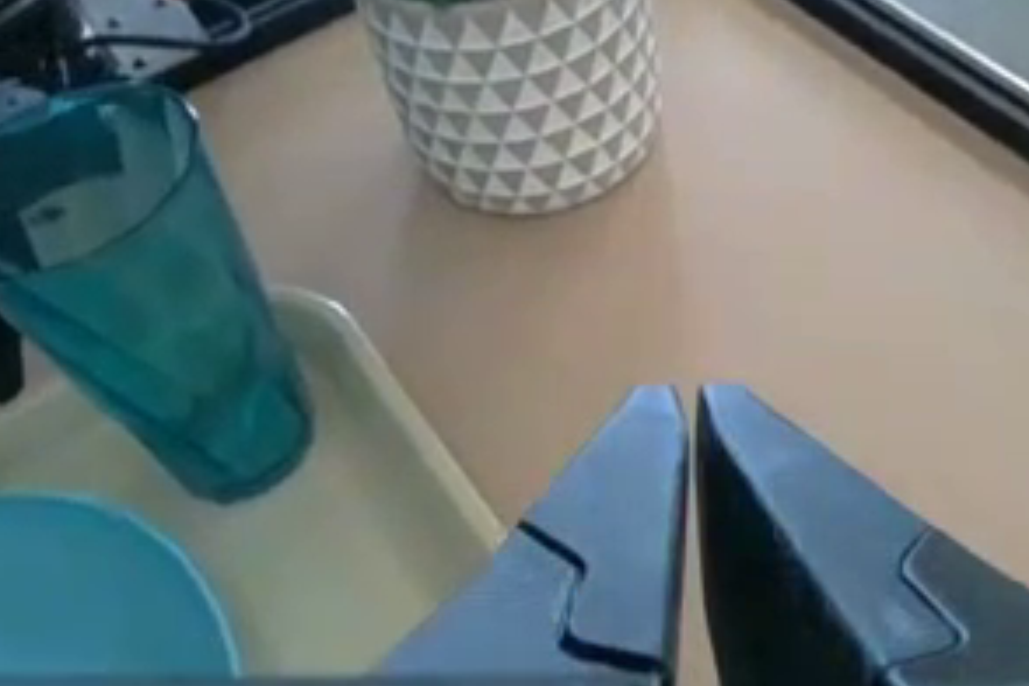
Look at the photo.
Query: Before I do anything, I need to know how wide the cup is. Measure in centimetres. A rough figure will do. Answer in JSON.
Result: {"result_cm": 8}
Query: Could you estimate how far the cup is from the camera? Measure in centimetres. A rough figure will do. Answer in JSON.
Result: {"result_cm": 35}
